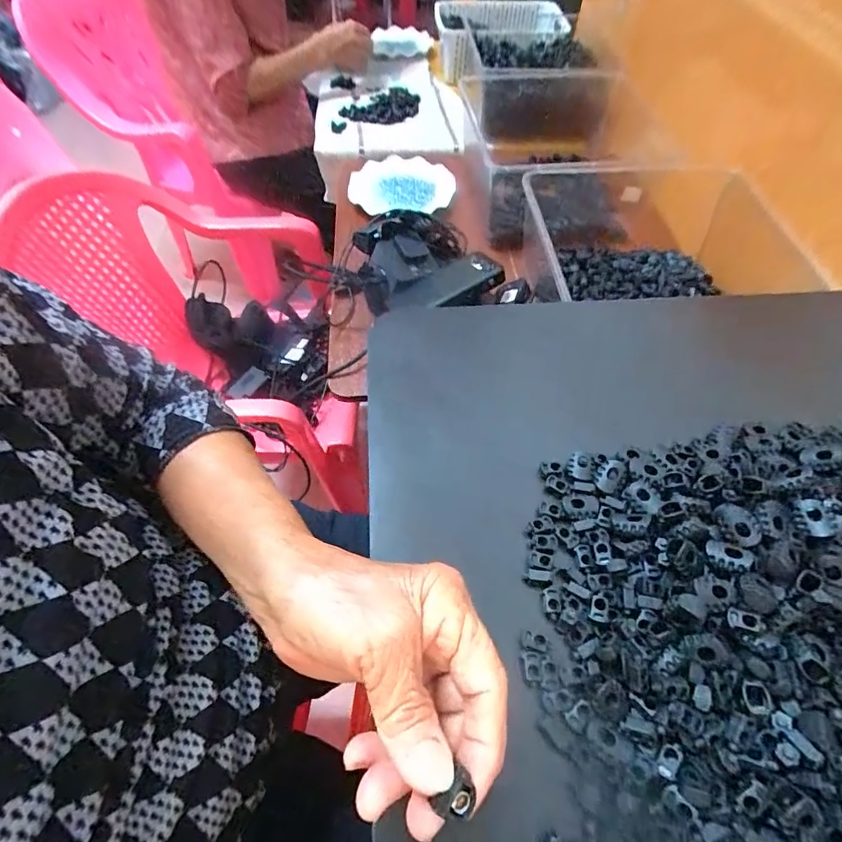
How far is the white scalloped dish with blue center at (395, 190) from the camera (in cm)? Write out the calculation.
Edge pixels: (347, 187), (456, 183)
True span ≈ 20.0 cm
Span in pixels = √((456 - 347)² + (187 - 183)²) = 109 px
Focal length ≈ 460 px
Distance = focal length · true span / span in pixels = 460 · 20.0 / 109 = 84.4 cm
